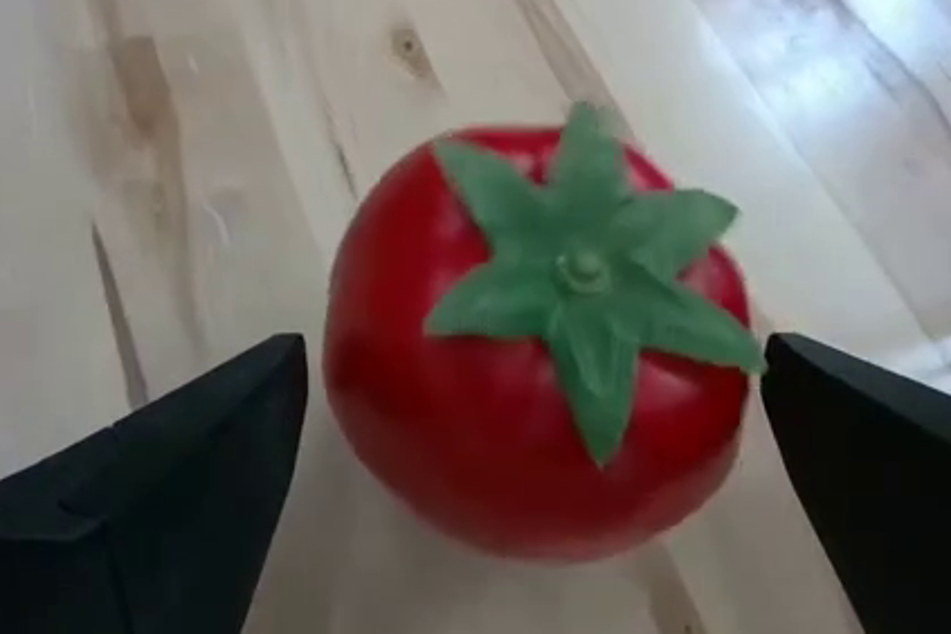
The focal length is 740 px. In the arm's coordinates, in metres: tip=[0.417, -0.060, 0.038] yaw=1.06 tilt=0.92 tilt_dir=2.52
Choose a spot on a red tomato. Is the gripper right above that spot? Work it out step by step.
Red tomato: pixel (533, 378)
Spot straight below the gripper: (556, 373)
Error right in the picture: about -0.007 m
Error up in the picture: about -0.008 m
Picture right, in the arm's axes = (cos(yaw), sin(yaw)) = (cos(1.06), sin(1.06)) = (0.489, 0.872)
Picture up, in the arm's axes = (-sin(yaw), cos(yaw)) = (-0.872, 0.489)
Move = error right * picture right + error up * picture up = -0.007 * (0.489, 0.872) + (-0.008) * (-0.872, 0.489) = (0.004, -0.010) m
New position = tip + move = (0.417, -0.060) + (0.004, -0.010) = (0.421, -0.070) m
Length of the move = sqrt(0.004^2 + (-0.010)^2) = 0.011 m
Lined up (within 0.02 m)? 0.011 < 0.02, so yes
